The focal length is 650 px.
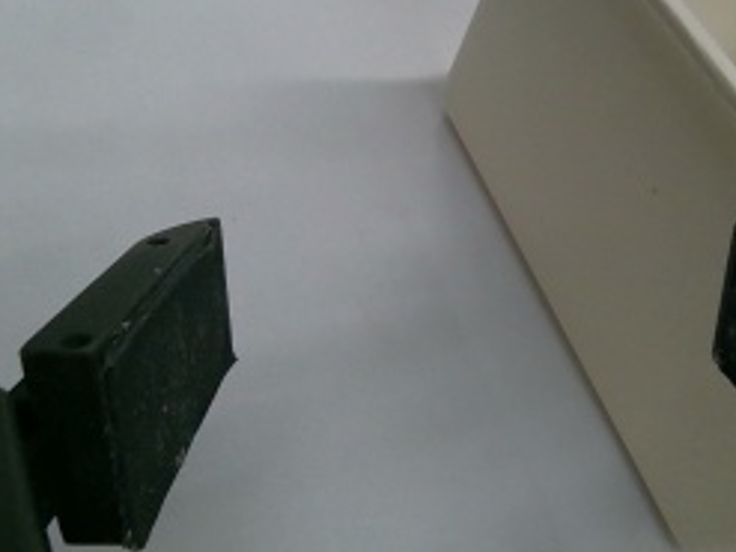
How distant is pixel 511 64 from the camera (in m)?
0.17

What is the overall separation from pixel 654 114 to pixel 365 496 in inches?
3.97

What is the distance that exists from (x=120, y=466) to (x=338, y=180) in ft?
0.41

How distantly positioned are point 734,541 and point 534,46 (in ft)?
0.40

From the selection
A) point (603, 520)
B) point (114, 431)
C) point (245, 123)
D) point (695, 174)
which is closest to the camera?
point (114, 431)

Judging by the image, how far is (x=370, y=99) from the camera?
0.20 m

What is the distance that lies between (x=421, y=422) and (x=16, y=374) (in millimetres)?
86

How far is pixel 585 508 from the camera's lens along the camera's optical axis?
153 mm

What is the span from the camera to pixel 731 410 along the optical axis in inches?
5.02

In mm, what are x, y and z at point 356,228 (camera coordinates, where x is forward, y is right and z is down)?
(176, -3, -13)

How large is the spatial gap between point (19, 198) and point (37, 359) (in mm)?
105

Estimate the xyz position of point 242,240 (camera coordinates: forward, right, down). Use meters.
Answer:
(0.165, -0.031, -0.009)

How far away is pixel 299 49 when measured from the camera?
203mm

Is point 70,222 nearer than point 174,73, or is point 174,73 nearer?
point 70,222

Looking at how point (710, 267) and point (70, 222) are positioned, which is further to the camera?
point (70, 222)

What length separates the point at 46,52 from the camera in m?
0.17

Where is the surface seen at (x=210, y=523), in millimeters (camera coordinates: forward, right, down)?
(132, -31, 49)

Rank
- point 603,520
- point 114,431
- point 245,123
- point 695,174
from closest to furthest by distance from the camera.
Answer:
1. point 114,431
2. point 695,174
3. point 603,520
4. point 245,123

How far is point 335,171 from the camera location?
0.18 meters

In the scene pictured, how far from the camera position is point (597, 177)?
5.80 inches

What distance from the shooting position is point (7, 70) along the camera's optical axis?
0.554ft

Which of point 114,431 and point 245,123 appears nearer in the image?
point 114,431

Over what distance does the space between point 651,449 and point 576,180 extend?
6.6 cm
